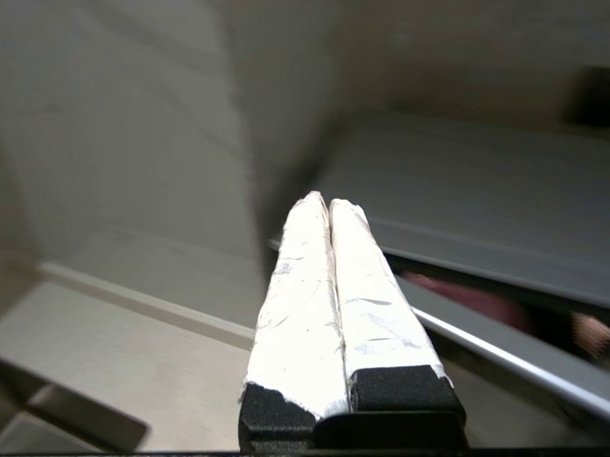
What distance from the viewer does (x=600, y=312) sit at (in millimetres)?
380

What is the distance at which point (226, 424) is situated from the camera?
0.563 meters

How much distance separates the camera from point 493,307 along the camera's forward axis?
15.39 inches

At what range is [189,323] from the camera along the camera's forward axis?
67.1cm

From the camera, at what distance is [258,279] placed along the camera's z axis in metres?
0.571

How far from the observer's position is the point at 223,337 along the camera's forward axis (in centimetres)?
65.4

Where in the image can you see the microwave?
[515,209]
